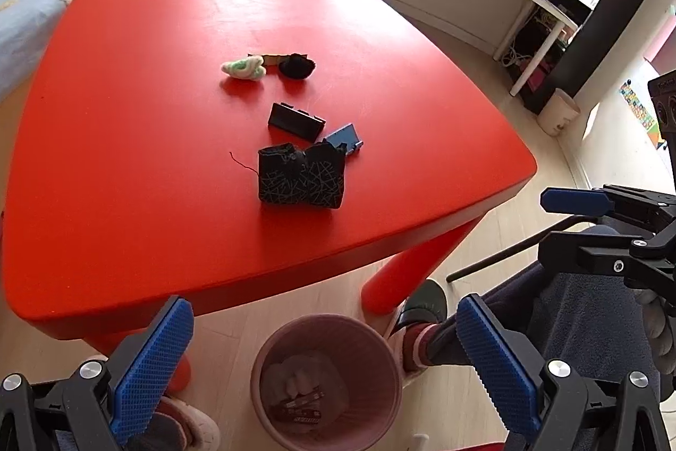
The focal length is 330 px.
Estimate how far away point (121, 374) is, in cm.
6.6
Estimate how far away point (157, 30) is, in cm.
29.4
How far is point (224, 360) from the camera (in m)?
0.555
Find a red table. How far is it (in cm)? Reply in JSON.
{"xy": [162, 74], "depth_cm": 25.3}
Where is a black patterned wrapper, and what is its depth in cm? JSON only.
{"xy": [301, 181], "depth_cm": 19.2}
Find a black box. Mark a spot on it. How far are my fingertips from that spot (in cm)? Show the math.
Where the fingertips would meet: pixel (324, 295), depth ≈ 13.1 cm
Black box: pixel (295, 120), depth ≈ 23.9 cm
Ahead = object depth − fingertip depth = 23.9 − 13.1 = 10.8 cm
Right of the fingertips ≈ -2.2 cm
Down from the fingertips ≈ -10.2 cm
Straight-line distance = √(ahead² + right² + down²) = √(10.8² + (-2.2)² + (-10.2)²) = 15.0 cm
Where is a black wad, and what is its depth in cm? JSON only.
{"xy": [297, 66], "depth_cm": 28.0}
